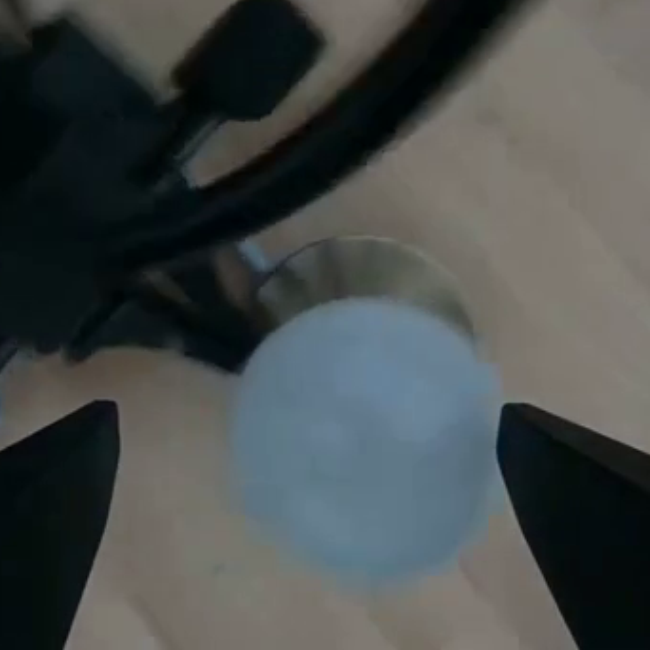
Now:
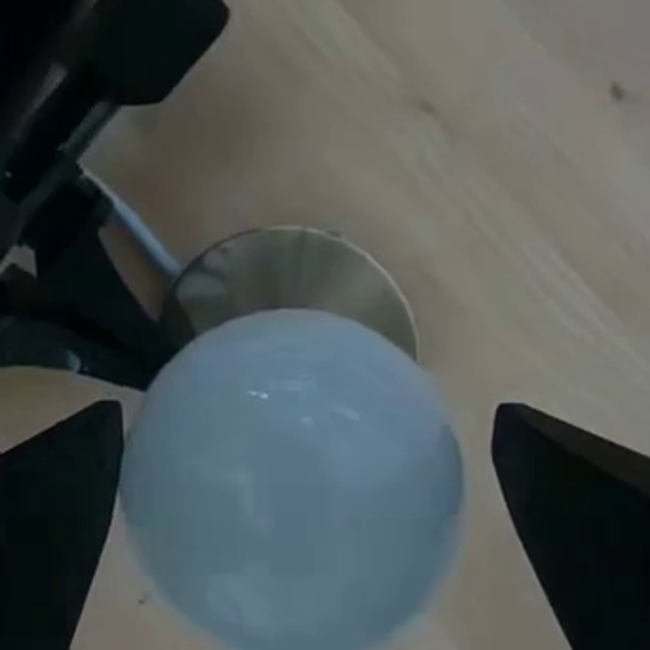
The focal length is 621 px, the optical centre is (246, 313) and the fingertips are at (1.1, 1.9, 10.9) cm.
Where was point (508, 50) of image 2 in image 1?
[576, 69]
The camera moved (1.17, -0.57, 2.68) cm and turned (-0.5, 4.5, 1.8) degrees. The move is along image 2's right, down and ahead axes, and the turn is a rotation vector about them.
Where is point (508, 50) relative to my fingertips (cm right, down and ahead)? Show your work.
Match in image 1: (576, 69)
Lens distortion: small, but the shift is too small to rely on once the turn is undone
Depth by eye ~ 22.3 cm
Right of the camera ~ 9.5 cm
Down from the camera ~ -9.6 cm
Offset = (right, down, depth) - fingertips = (9.5, -9.6, 22.3) - (1.1, 1.9, 10.9) = (8.4, -11.5, 11.4) cm
If I closed now, would that point be between the fingertips? no
